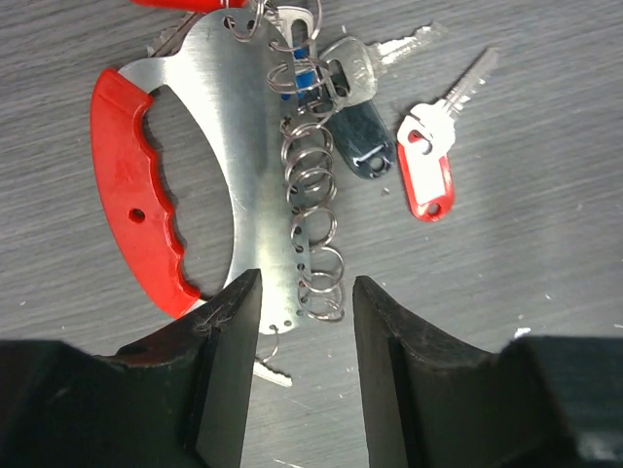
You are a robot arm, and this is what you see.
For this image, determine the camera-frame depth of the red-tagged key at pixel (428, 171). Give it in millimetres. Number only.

173

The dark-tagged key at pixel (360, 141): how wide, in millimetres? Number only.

22

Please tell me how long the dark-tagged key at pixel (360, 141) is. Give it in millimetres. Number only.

34

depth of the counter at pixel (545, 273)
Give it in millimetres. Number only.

209

